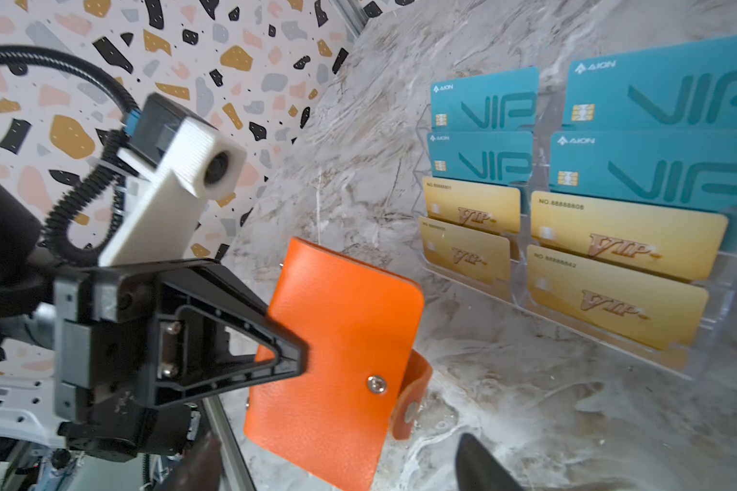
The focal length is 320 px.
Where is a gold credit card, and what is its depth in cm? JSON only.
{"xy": [664, 240], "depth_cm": 16.5}
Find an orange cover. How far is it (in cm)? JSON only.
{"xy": [317, 418], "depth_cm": 16.0}
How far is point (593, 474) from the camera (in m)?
0.187
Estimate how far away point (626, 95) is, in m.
0.169
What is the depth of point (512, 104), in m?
0.217
